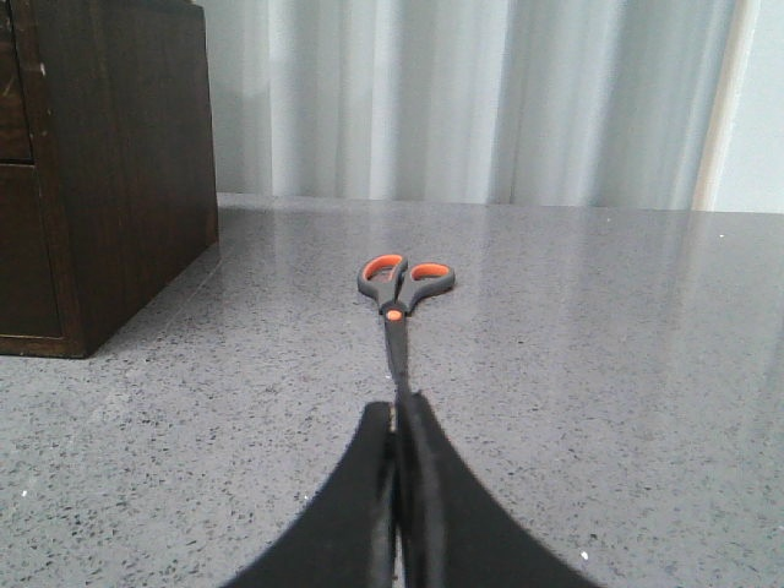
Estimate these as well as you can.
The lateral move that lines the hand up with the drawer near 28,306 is 20.6 cm to the left.
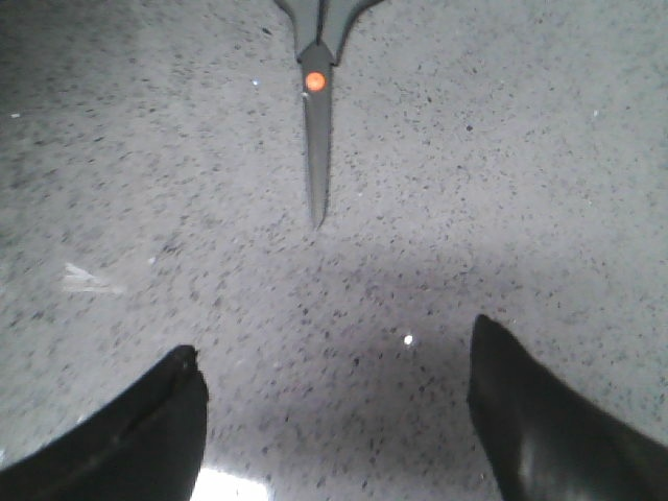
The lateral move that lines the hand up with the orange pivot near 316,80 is 1.2 cm to the left.
